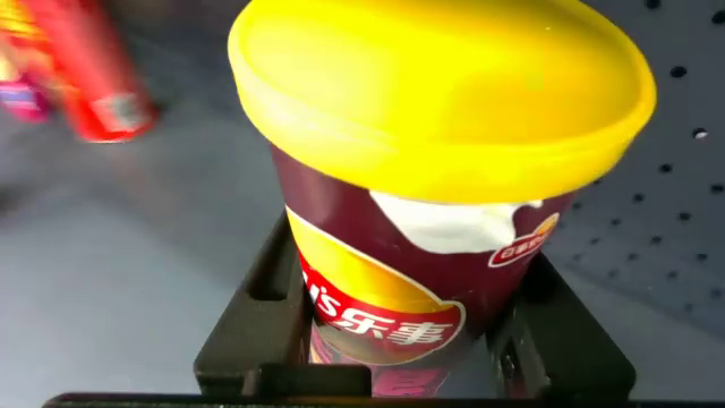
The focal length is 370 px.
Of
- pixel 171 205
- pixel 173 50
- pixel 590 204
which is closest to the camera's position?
pixel 590 204

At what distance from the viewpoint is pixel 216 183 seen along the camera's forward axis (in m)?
0.347

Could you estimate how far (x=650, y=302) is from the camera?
0.277 m

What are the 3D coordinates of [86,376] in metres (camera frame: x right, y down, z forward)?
(-0.173, 0.107, 0.233)

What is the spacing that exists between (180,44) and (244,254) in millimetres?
255

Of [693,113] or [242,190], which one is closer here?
[693,113]

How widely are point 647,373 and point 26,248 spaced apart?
460 mm

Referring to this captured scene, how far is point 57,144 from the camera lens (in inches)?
14.40

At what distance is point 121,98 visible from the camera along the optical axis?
0.342 meters

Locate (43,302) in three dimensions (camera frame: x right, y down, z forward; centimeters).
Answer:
(-22.7, 6.8, 26.4)

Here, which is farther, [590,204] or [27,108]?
[27,108]

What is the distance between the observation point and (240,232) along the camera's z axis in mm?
311

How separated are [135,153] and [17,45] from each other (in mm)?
115

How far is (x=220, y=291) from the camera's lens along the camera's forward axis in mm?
275

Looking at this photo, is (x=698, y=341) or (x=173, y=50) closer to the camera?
(x=698, y=341)

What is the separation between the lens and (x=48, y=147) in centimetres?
36.3

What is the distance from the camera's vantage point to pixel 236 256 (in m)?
0.296

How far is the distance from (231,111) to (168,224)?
0.161m

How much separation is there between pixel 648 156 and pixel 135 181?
39.9 cm

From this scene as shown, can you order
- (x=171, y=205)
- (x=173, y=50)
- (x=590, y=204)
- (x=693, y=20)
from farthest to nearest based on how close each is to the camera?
(x=173, y=50) > (x=171, y=205) > (x=590, y=204) > (x=693, y=20)

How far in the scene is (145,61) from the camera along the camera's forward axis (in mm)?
436

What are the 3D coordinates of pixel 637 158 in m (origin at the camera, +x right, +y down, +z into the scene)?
(0.167, -0.029, 0.229)

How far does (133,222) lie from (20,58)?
5.86 inches
